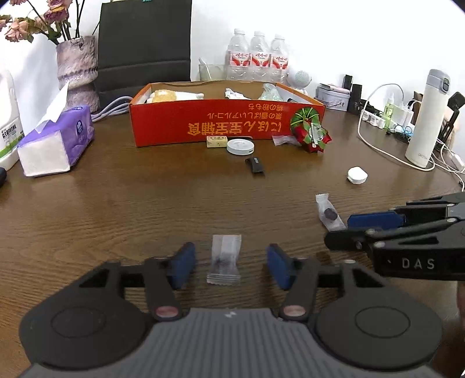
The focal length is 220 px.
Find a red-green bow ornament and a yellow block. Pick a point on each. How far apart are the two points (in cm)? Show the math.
Red-green bow ornament: pixel (315, 137), depth ≈ 32.4 cm
Yellow block: pixel (216, 142), depth ≈ 31.9 cm
Difference across the image ≈ 15.9 cm
Depth difference = 32.4 − 31.9 = 0.5 cm
Straight-line distance = √(difference across the image² + depth difference²) = √(15.9² + 0.5²) = 15.9 cm
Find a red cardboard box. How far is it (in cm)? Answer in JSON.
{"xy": [227, 122], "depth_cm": 32.4}
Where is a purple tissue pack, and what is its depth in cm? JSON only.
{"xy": [58, 142], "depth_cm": 22.3}
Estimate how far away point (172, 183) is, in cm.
24.3
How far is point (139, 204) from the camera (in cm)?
21.2
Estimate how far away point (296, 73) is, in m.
0.575
